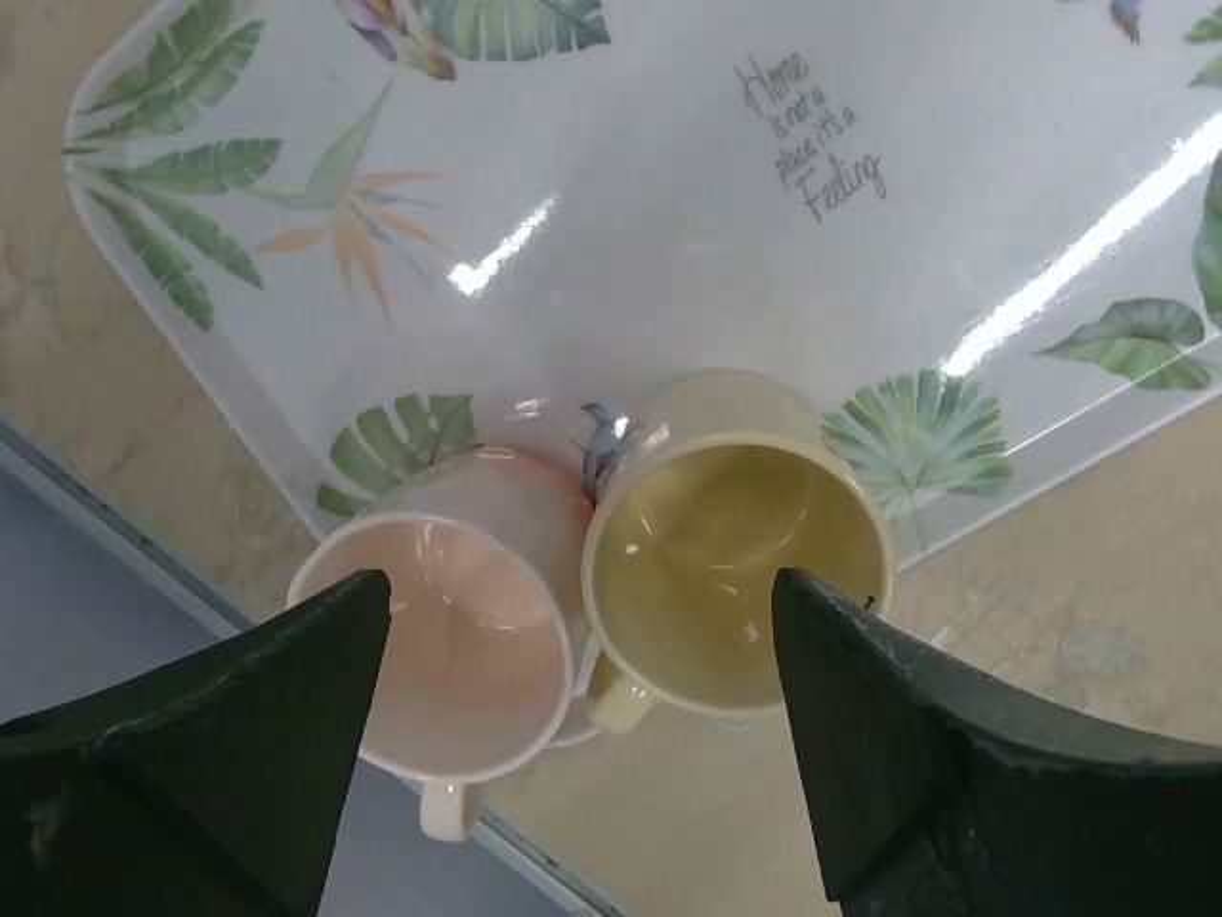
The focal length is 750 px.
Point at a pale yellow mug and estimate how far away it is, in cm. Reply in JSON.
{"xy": [728, 491], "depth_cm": 27.7}
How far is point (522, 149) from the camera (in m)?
0.26
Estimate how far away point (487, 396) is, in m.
0.28
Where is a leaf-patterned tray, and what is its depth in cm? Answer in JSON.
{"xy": [417, 228], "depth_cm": 27.2}
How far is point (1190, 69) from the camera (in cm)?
23.7
